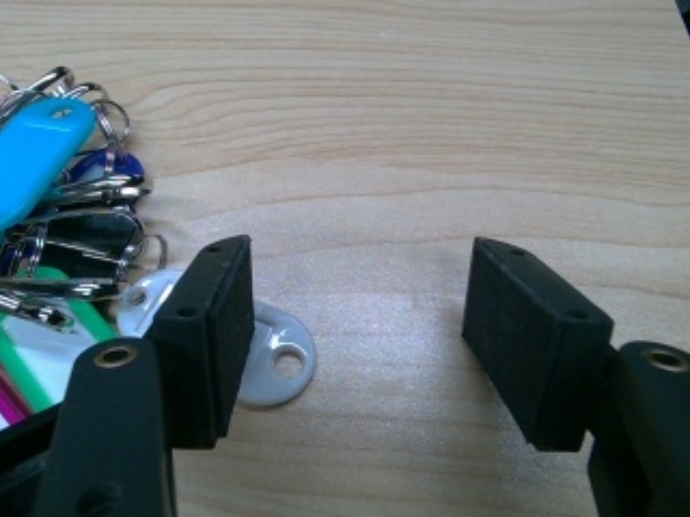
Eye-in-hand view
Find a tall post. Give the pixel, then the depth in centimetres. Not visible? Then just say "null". null
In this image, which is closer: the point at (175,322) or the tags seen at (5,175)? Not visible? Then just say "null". The point at (175,322).
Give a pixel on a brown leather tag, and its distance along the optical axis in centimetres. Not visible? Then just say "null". null
